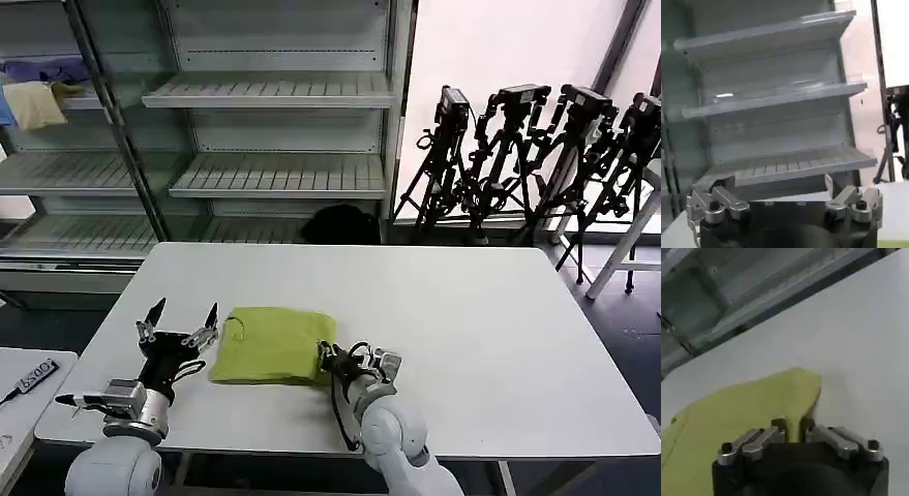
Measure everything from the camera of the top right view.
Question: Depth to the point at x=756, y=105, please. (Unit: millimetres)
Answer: Roughly 1041 millimetres from the viewpoint.

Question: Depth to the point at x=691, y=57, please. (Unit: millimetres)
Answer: Roughly 1249 millimetres from the viewpoint.

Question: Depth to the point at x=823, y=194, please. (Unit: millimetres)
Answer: Roughly 613 millimetres from the viewpoint.

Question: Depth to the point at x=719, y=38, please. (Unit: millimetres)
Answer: Roughly 1087 millimetres from the viewpoint.

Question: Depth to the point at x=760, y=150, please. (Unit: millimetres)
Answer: Roughly 1417 millimetres from the viewpoint.

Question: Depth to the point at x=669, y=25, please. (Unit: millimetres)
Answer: Roughly 1099 millimetres from the viewpoint.

